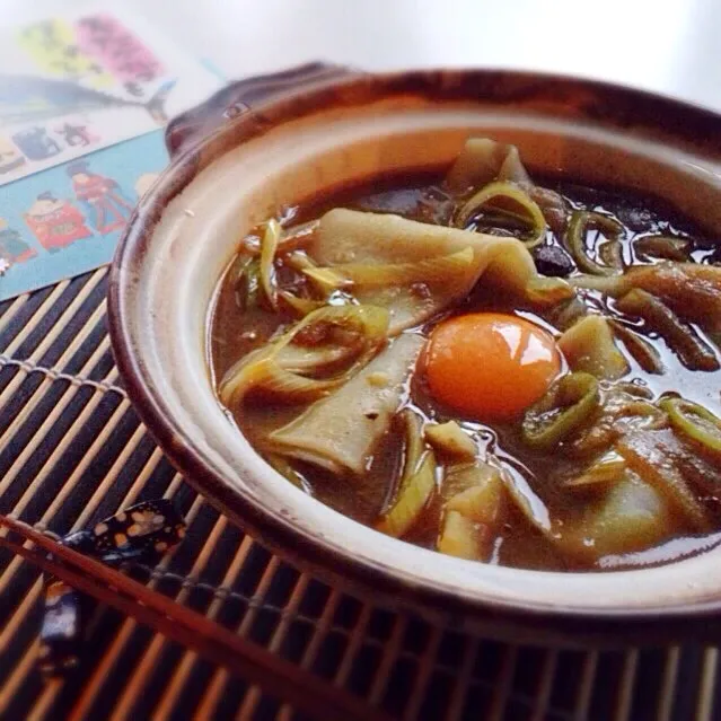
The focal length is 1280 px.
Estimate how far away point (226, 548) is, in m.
0.33
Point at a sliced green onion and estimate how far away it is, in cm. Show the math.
Location: (280, 369)
Endpoints: (219, 394), (388, 317)
Size in the image = √((388 - 219)² + (394 - 317)²) = 186 px
Physical size ≈ 5.1 cm
Distance from the camera = focal length · physical size / size in the image = 1280 · 5.1 / 186 = 35.1 cm
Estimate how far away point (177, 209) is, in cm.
36.1
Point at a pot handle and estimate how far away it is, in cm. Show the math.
Location: (244, 100)
Endpoints: (165, 137), (345, 67)
Size in the image = √((345 - 165)² + (137 - 67)²) = 193 px
Physical size ≈ 6.2 cm
Distance from the camera = focal length · physical size / size in the image = 1280 · 6.2 / 193 = 41.1 cm
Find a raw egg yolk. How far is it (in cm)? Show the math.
Location: (490, 365)
Endpoints: (425, 363), (560, 365)
Size in the image = √((560 - 425)² + (365 - 363)²) = 135 px
Physical size ≈ 3.8 cm
Distance from the camera = focal length · physical size / size in the image = 1280 · 3.8 / 135 = 36.0 cm
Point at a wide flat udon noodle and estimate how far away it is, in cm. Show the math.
Location: (418, 247)
Endpoints: (311, 245), (562, 283)
Size in the image = √((562 - 311)² + (283 - 245)²) = 254 px
Physical size ≈ 7.5 cm
Distance from the camera = focal length · physical size / size in the image = 1280 · 7.5 / 254 = 37.8 cm
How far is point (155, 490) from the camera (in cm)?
34.8
